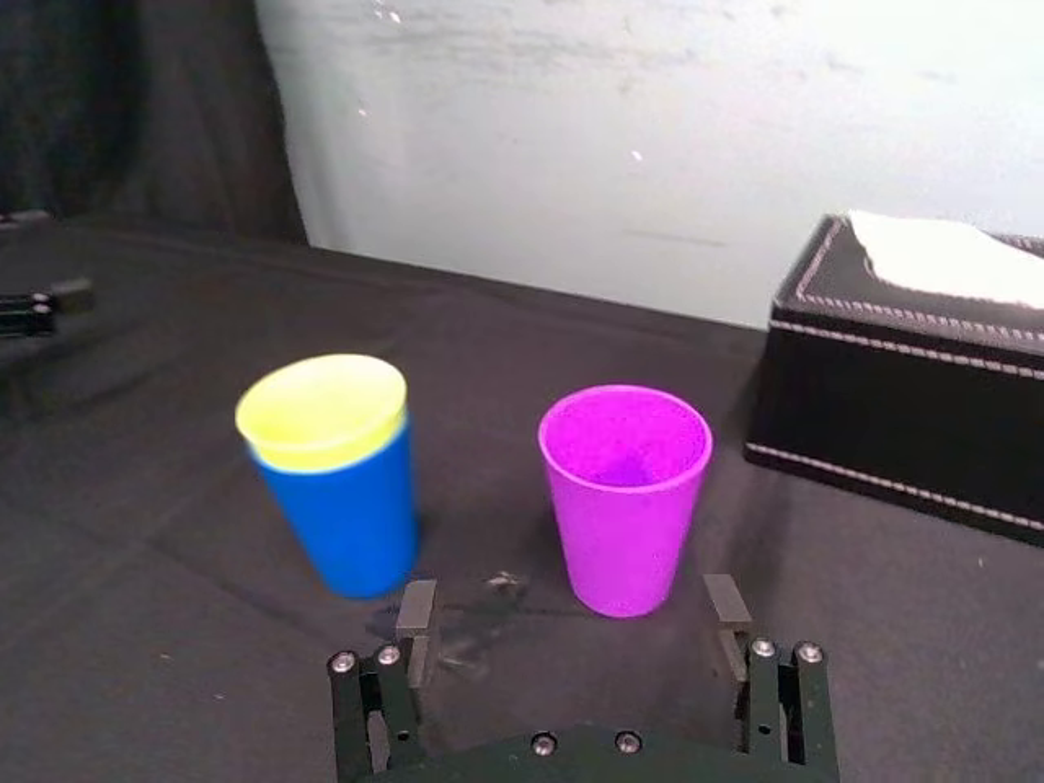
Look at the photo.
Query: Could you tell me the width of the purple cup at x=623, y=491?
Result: approx. 5.5 cm
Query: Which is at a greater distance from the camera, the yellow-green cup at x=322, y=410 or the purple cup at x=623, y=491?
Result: the yellow-green cup
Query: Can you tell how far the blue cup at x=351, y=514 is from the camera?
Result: approx. 24.7 cm
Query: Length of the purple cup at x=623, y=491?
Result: approx. 9.2 cm
